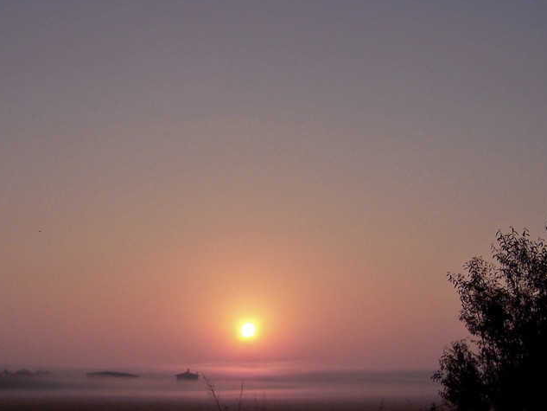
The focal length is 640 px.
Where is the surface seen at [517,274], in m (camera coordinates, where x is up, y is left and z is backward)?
(-2.22, -7.78, -21.12)

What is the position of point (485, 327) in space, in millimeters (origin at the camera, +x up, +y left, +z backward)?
(-3882, -6705, -20836)

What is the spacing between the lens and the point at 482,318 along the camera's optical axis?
21.3 m

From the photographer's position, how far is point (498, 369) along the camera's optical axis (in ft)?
65.4

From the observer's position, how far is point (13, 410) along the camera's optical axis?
6486cm

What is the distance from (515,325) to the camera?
1961 cm

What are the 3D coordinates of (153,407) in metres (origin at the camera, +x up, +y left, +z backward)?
(-24.42, 14.50, -76.12)

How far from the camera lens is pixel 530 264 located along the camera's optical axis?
68.6 feet

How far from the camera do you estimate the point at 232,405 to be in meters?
75.6

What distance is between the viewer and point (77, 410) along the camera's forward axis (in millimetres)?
68304

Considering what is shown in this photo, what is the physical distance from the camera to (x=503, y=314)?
20329mm

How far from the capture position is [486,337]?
20.8 m
